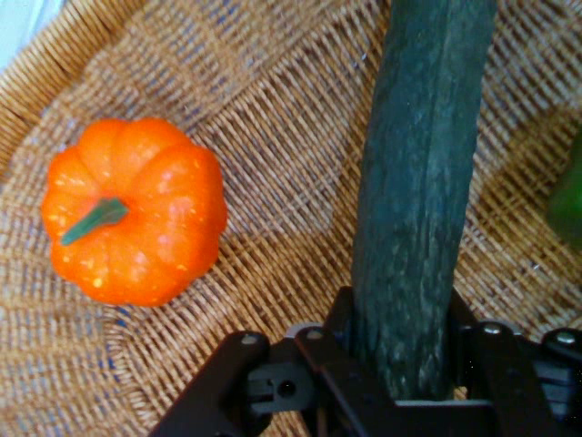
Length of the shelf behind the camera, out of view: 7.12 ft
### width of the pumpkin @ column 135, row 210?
About 7 centimetres

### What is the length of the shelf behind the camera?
7.12 ft

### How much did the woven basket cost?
Can't tell from the photo.

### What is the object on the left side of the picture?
It is a small orange pumpkin with a green stem.

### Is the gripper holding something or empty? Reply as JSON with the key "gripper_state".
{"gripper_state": "holding something"}

